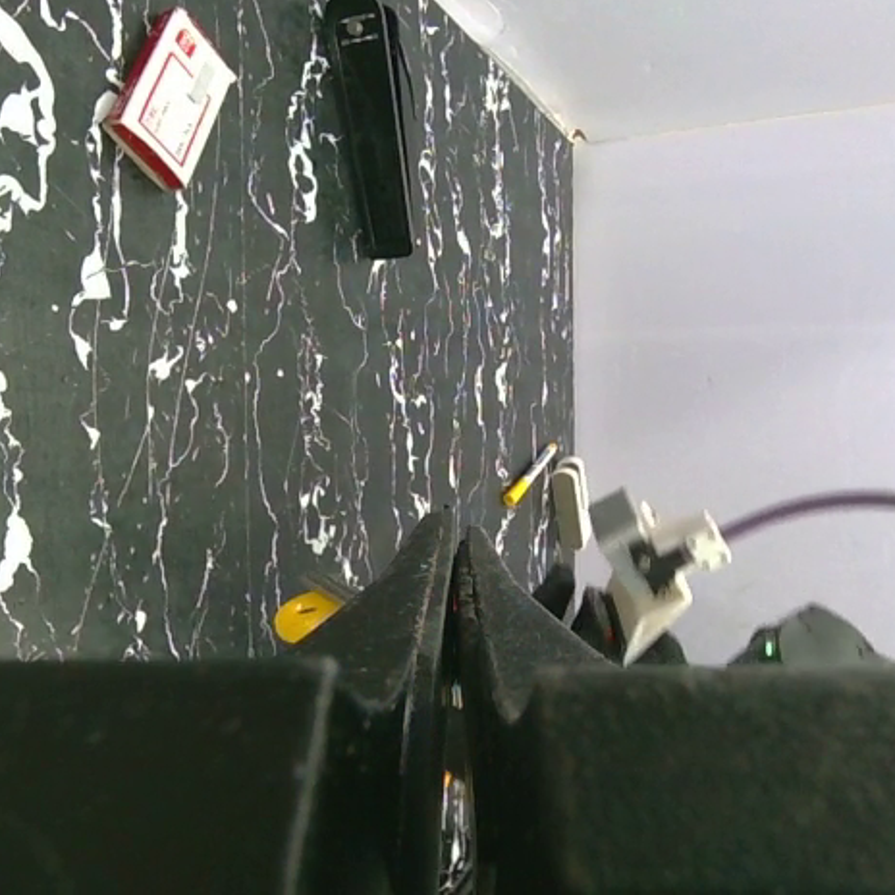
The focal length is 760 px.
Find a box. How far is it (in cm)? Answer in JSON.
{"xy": [174, 95], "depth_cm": 32.2}
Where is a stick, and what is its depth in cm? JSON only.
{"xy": [373, 126], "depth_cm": 45.6}
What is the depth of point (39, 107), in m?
0.277
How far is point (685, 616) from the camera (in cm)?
91.2
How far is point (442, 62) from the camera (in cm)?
58.2
